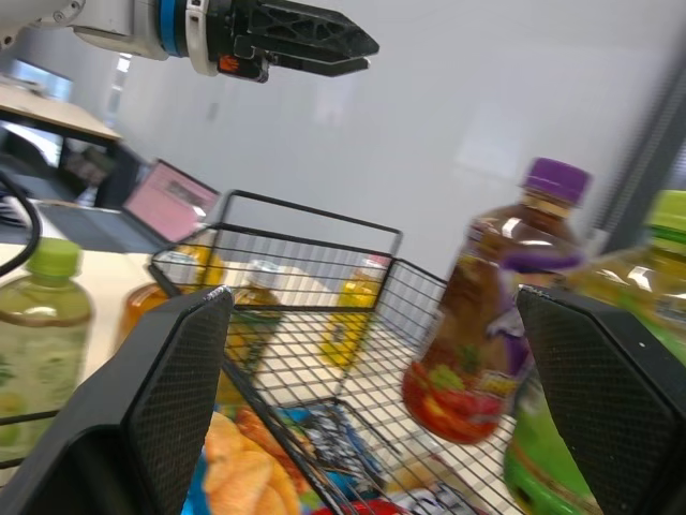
Compared with point column 428, row 329, point column 249, row 79 is farther from the lens by 0.064 m.
The camera is separated from point column 565, row 435 by 0.083 m.
The nearer to the camera, of point column 511, row 264 and point column 415, row 357, is point column 511, row 264.
Measured in 3D, the distance from point column 333, row 17 to point column 511, row 264 is 0.181 m.
From where the picture was taken, point column 333, row 17 is about 0.253 m away.
The distance from the camera to point column 614, row 444 comes out to 0.069 m.
